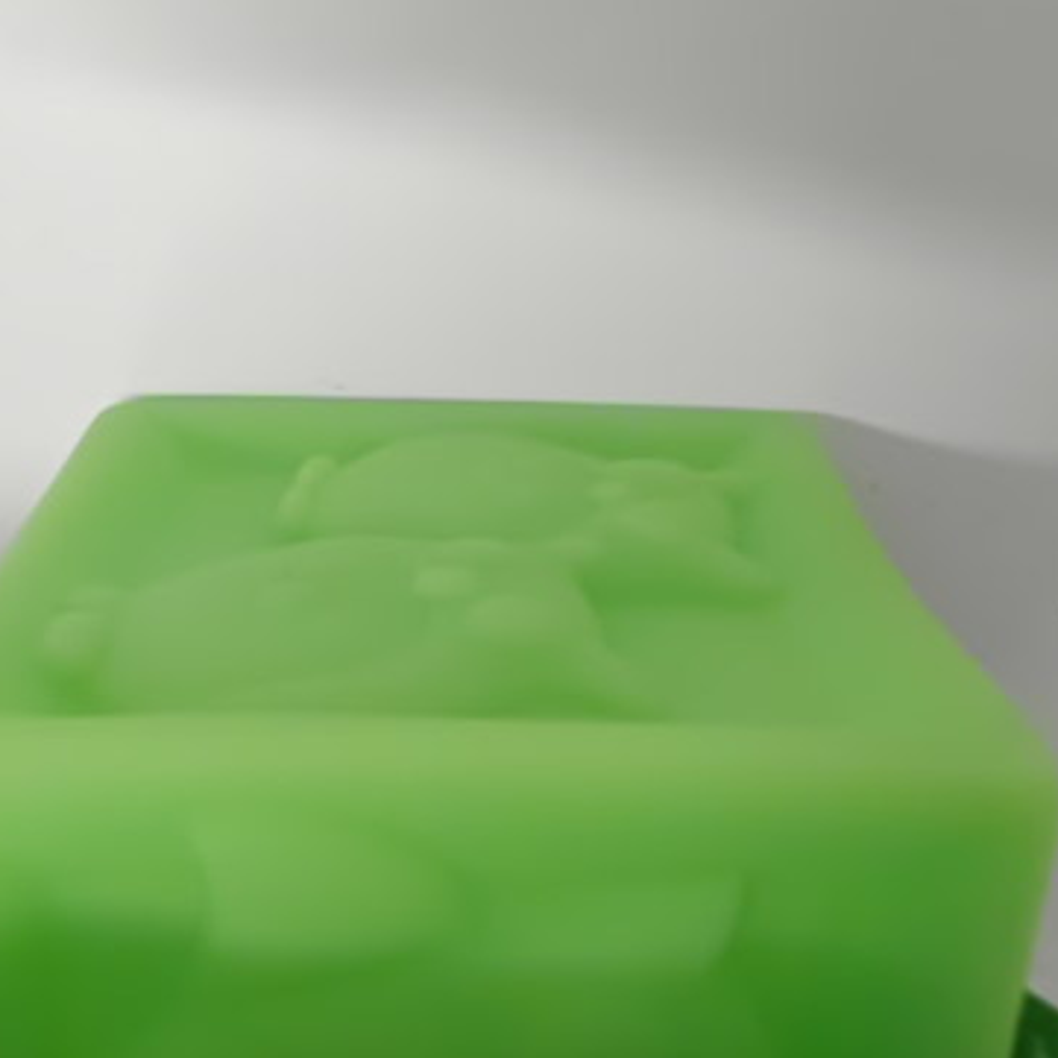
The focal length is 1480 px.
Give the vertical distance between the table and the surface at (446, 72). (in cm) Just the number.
0.0
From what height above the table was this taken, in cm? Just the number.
10.8
